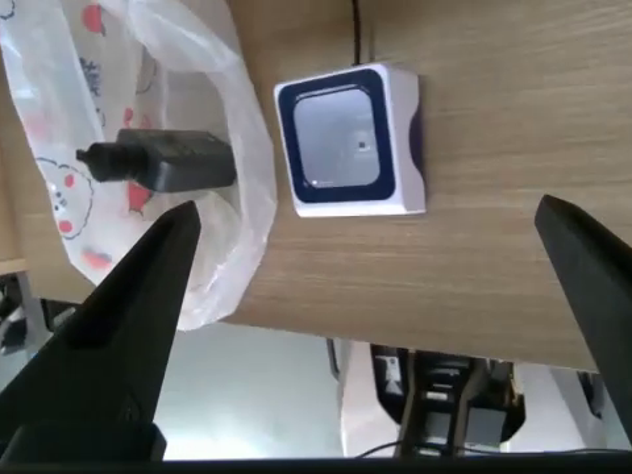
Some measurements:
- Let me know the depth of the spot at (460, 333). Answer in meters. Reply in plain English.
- 0.350 meters, roughly.
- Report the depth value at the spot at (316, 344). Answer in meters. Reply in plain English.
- The camera is 1.384 meters from the spot at (316, 344).
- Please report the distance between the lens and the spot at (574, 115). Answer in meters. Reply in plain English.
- Roughly 0.282 meters from the viewpoint.
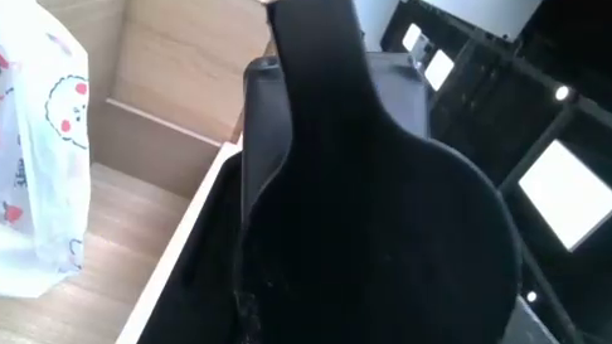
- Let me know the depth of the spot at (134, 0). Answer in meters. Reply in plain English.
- 0.682 meters, roughly.
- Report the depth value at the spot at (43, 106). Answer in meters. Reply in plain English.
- The camera is 0.378 meters from the spot at (43, 106).
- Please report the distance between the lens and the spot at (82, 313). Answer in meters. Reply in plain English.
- Roughly 0.543 meters from the viewpoint.
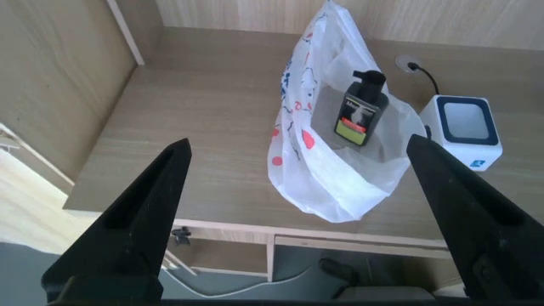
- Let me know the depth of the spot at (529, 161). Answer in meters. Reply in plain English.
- 0.483 meters, roughly.
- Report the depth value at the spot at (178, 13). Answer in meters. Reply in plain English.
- The camera is 0.633 meters from the spot at (178, 13).
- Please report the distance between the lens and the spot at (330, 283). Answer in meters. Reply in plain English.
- Roughly 1.016 meters from the viewpoint.
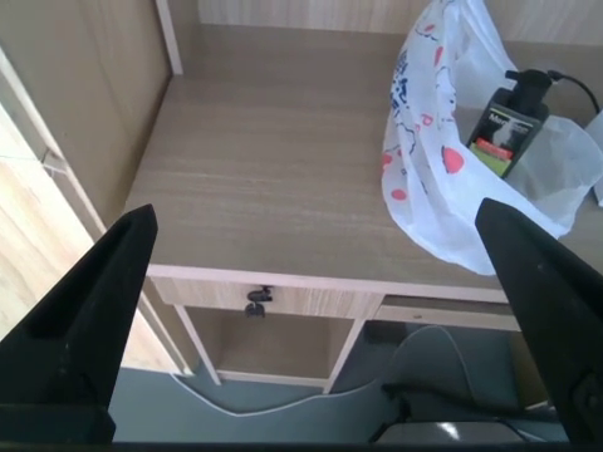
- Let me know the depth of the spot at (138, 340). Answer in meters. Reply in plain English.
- 0.787 meters, roughly.
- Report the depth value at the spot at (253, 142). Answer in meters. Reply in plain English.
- The camera is 0.547 meters from the spot at (253, 142).
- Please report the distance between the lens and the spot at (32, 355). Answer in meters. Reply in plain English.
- Roughly 0.073 meters from the viewpoint.
